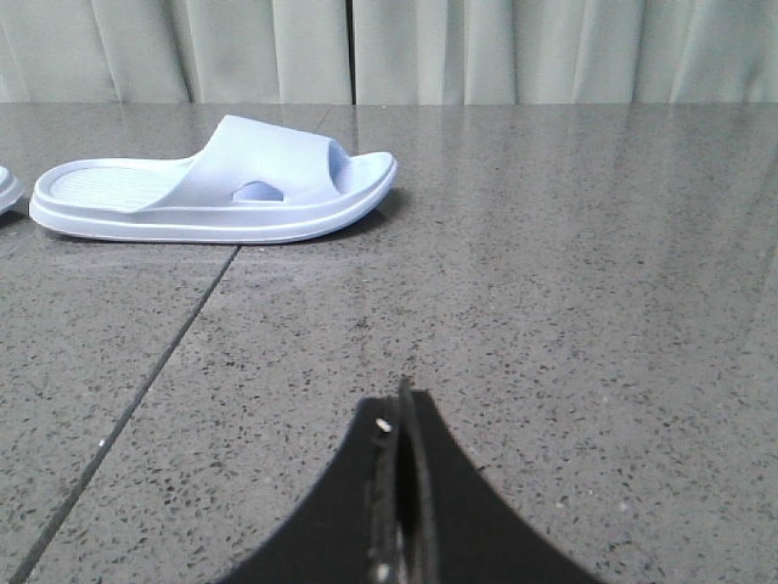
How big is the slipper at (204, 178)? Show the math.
Real size ≈ 23.0 cm
Edges: (42, 176), (391, 182)
Apparent size = √((391 − 42)² + (182 − 176)²) = 349 px
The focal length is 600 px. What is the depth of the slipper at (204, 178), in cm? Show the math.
Distance from the camera = focal length × real size / apparent size = 600 × 23.0 / 349 = 39.5 cm
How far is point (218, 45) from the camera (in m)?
0.71
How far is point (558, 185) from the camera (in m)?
0.46
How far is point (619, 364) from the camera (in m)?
0.26
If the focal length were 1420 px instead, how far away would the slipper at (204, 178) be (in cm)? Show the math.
Distance from the camera = focal length × real size / apparent size = 1420 × 23.0 / 349 = 93.6 cm
